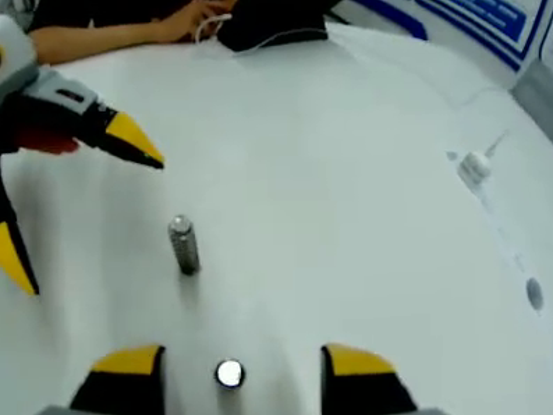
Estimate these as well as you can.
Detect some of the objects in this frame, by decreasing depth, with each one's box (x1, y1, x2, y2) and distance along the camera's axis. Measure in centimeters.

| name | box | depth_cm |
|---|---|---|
| white power adapter | [457, 131, 508, 191] | 26.1 |
| silver metal cylinder | [169, 214, 201, 276] | 16.3 |
| silver metal cylinder | [215, 359, 245, 390] | 11.6 |

